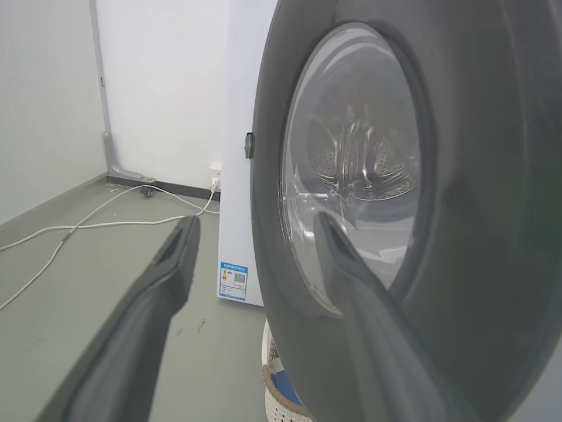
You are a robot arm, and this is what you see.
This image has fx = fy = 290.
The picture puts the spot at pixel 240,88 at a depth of 19.6 inches.
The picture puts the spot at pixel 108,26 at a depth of 38.9 inches.
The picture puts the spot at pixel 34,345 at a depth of 24.0 inches.
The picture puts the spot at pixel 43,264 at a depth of 32.5 inches.
